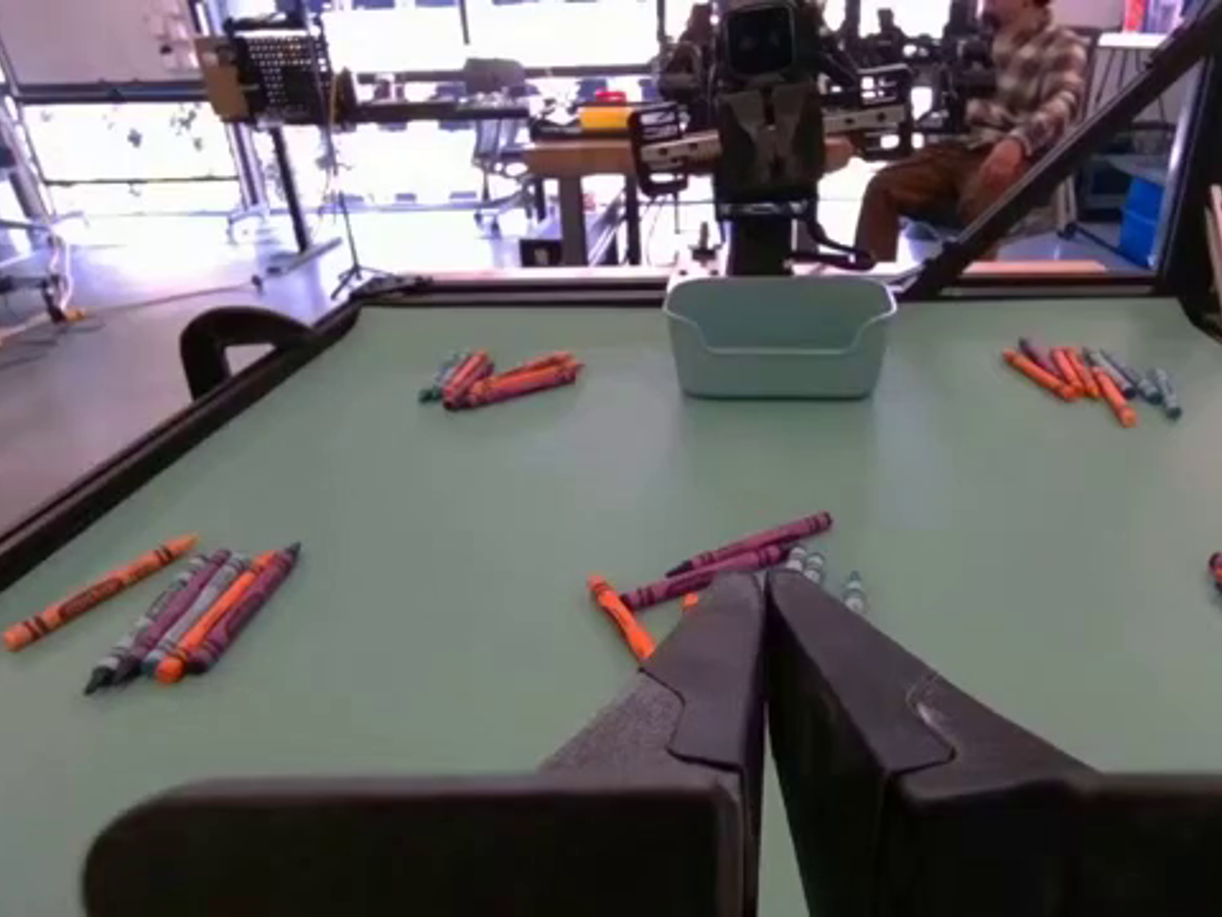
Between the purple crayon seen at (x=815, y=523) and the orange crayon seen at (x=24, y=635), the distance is 15 inches.
